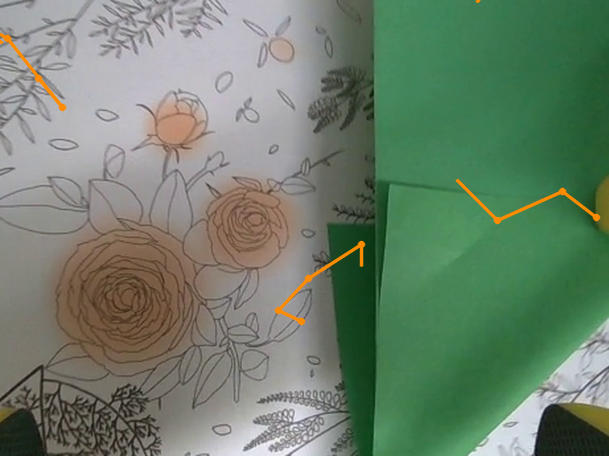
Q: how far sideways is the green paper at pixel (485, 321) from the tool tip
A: 2.2in right
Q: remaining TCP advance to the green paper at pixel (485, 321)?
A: about 2.0in
